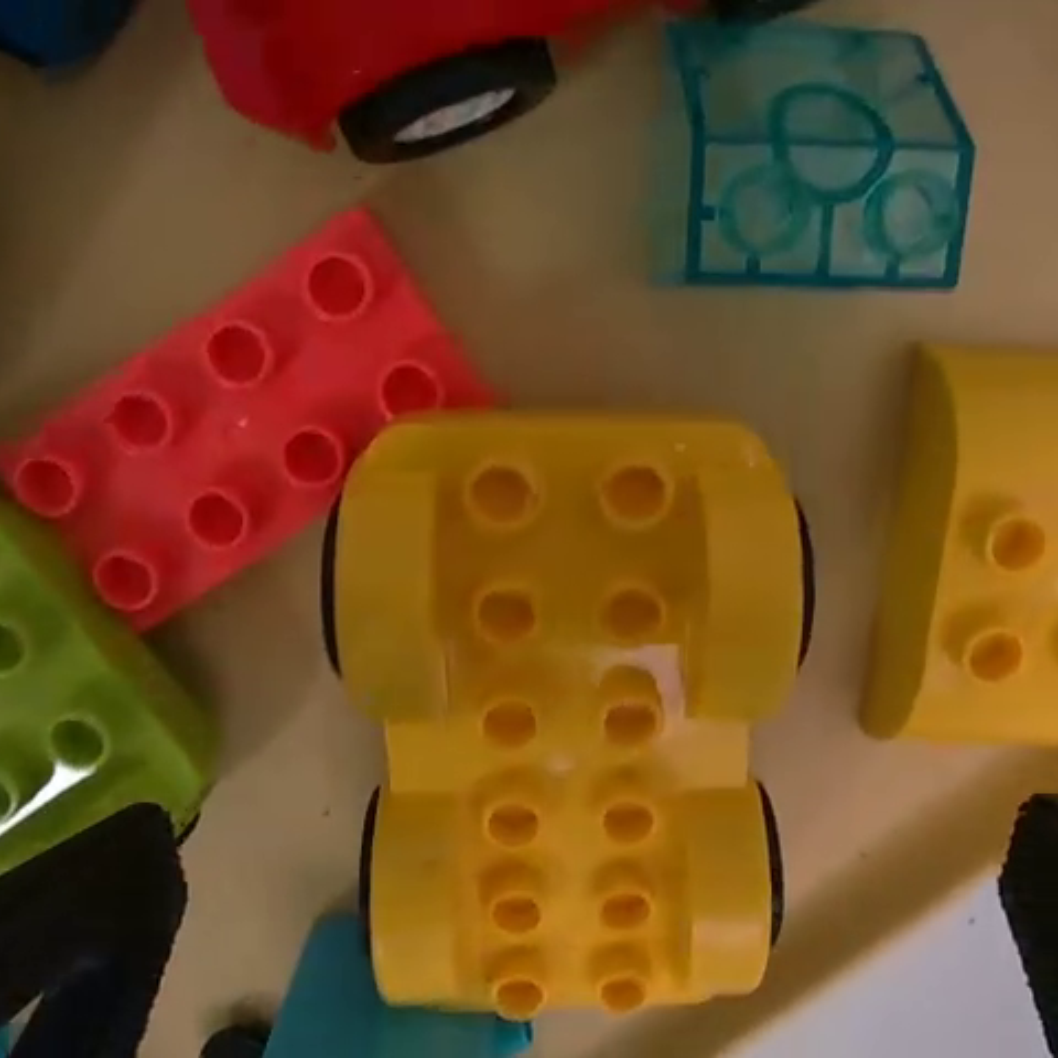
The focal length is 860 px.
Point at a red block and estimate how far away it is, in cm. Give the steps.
Location: (245, 406)
Opposite edges: (69, 542), (424, 303)
Size in pixels = √((424 - 69)² + (542 - 303)²) = 428 px
Physical size ≈ 6.0 cm
Depth = focal length · physical size / size in pixels = 860 · 6.0 / 428 = 12.1 cm
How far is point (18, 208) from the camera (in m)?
0.119
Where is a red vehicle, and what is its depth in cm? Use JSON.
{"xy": [364, 67], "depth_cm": 9.0}
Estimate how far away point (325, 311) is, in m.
0.112
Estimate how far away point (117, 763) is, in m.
0.119
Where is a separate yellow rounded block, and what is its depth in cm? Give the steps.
Location: (1056, 541)
Opposite edges: (997, 744), (1057, 352)
Size in pixels = √((1057 - 997)² + (744 - 352)²) = 397 px
Physical size ≈ 5.9 cm
Depth = focal length · physical size / size in pixels = 860 · 5.9 / 397 = 12.8 cm
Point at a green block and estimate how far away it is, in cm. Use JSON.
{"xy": [12, 706], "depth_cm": 11.5}
